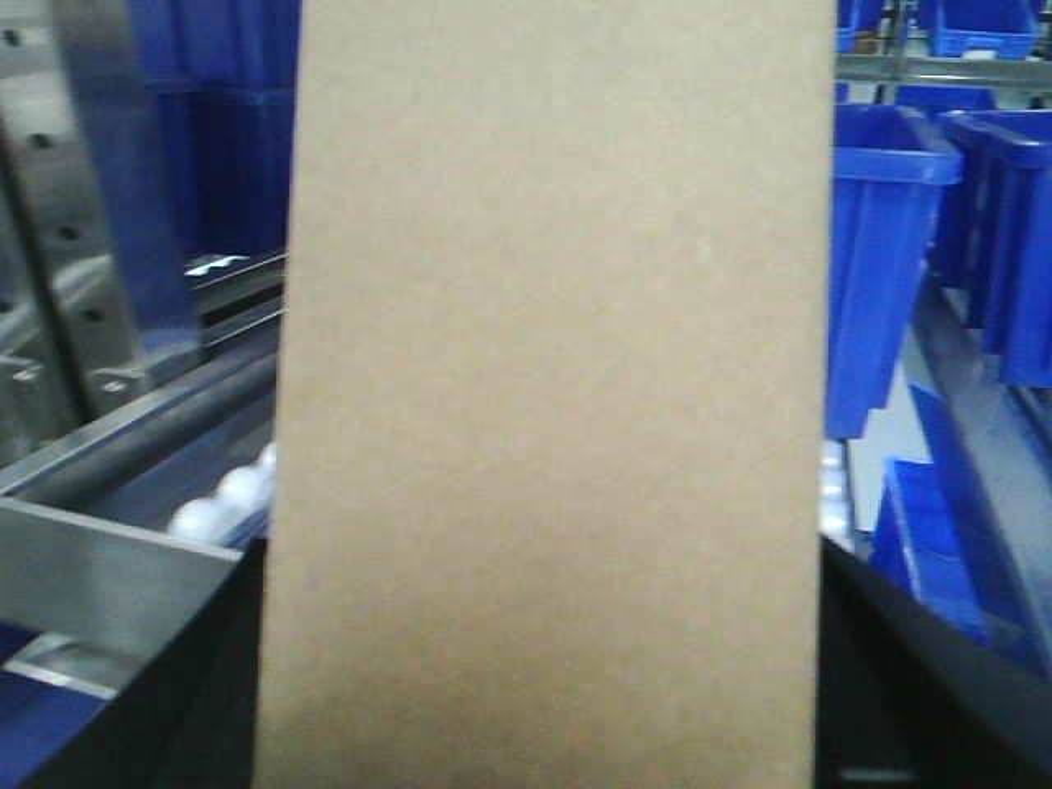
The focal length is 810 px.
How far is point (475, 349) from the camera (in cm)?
8.6
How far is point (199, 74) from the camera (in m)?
0.77
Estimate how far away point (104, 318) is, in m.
0.47
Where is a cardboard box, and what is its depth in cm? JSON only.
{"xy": [553, 395], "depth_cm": 8.5}
